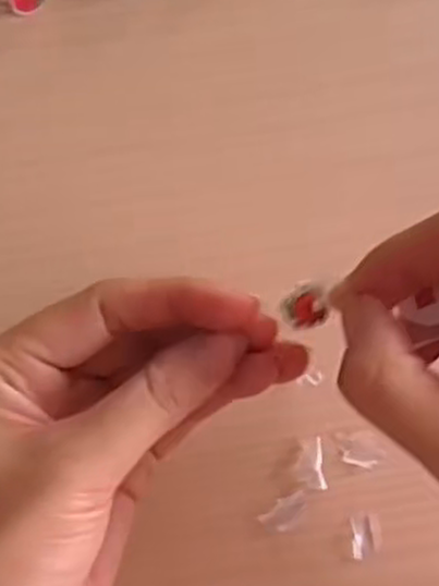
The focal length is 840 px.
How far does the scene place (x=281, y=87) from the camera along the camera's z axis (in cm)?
34.5

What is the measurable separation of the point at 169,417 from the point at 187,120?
15.9cm

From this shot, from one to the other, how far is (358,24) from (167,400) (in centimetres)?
20.1

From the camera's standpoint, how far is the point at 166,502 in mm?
270

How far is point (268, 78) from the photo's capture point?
34.4cm

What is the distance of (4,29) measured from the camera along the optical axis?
1.072ft

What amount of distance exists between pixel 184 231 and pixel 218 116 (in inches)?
1.89

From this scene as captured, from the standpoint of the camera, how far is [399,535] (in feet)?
0.909

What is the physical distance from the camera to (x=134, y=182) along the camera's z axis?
1.115 feet

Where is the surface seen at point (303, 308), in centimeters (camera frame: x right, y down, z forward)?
(2.2, 0.4, 22.5)

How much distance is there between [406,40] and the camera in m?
0.350

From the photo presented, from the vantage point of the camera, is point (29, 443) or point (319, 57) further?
point (319, 57)

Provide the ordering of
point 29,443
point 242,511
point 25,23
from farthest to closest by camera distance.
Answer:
point 25,23
point 242,511
point 29,443

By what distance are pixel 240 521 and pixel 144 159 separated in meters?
0.149

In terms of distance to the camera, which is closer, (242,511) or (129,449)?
(129,449)

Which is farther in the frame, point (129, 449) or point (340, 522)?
point (340, 522)

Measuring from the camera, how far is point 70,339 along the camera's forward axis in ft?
0.754

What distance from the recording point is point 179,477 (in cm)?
27.4

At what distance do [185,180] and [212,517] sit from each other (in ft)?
0.455

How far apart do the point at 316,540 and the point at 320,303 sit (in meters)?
0.093

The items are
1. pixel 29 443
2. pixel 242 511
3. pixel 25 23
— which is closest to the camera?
pixel 29 443

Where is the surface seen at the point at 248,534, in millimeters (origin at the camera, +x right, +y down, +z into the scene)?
(10, 79, 273)

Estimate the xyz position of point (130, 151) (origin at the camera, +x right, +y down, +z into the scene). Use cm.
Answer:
(-3.6, -5.6, 33.8)
